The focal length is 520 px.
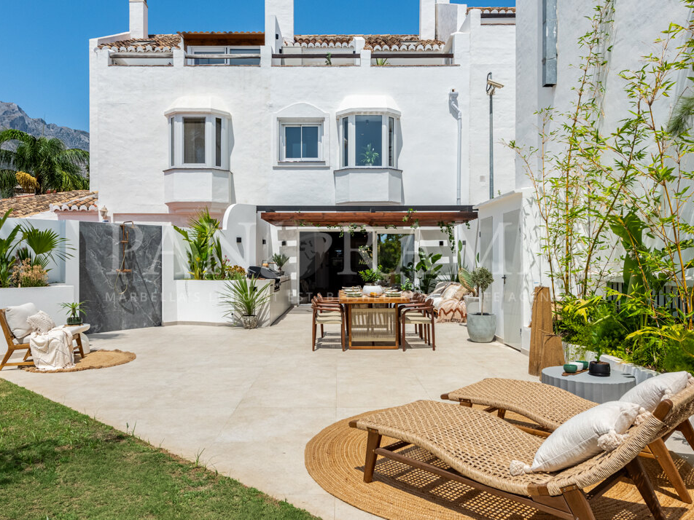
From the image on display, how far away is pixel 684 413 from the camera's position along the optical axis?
2.90 m

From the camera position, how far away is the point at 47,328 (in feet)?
23.7

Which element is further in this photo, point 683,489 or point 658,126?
point 658,126

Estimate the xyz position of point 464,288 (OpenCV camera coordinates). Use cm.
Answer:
(284, 68, 1261)

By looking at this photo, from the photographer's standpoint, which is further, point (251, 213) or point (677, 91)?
point (251, 213)

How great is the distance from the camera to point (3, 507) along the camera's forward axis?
2971 mm

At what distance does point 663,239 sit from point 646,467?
257 cm

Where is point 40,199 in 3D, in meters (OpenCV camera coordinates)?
(-10.86, -2.13, 18.21)

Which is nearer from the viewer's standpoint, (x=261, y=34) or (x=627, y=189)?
(x=627, y=189)

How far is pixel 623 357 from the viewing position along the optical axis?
535cm

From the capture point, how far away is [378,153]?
49.6ft

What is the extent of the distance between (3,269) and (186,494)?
6.38m

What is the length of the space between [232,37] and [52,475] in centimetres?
1696

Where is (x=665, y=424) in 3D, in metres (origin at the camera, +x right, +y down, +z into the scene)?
(1.53, 0.79, 2.53)

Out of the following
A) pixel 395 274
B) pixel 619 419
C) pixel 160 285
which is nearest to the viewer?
pixel 619 419

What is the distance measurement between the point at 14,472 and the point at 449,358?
19.0ft

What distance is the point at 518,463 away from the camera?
274 centimetres

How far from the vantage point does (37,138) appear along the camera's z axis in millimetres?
25946

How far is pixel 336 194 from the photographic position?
49.6ft

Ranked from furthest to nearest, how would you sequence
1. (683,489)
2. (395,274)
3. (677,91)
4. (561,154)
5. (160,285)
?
(395,274) → (160,285) → (561,154) → (677,91) → (683,489)

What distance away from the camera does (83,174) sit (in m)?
28.4

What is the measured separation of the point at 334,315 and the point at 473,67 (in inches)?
325

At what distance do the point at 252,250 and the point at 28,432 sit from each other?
9015mm
